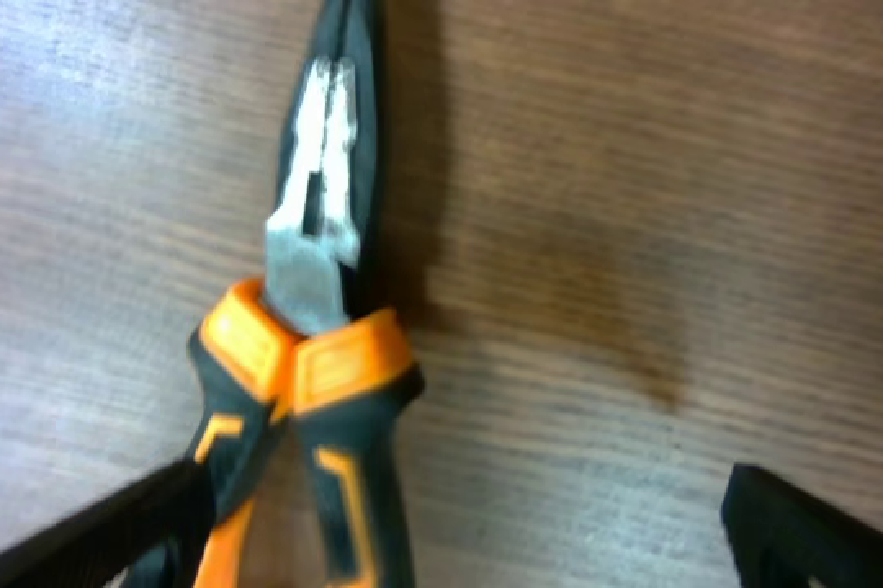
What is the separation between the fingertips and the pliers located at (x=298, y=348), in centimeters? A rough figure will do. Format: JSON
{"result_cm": 4}
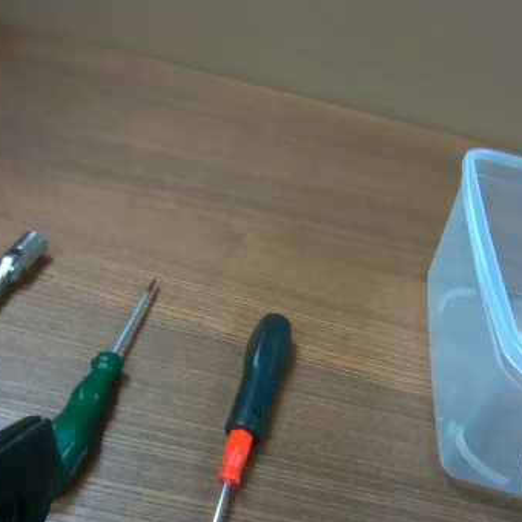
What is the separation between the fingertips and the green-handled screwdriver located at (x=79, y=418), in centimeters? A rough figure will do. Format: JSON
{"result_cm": 16}
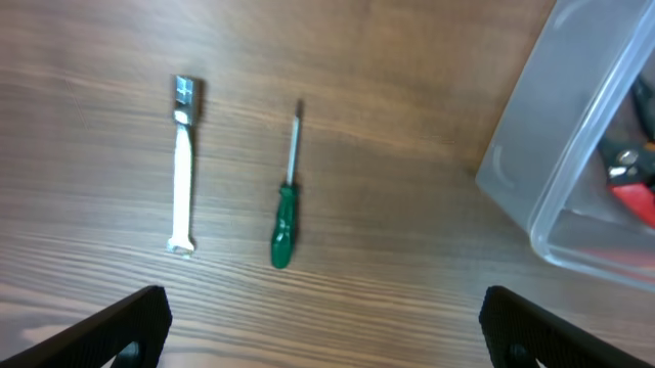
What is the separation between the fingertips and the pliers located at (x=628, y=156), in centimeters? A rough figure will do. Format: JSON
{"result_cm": 29}
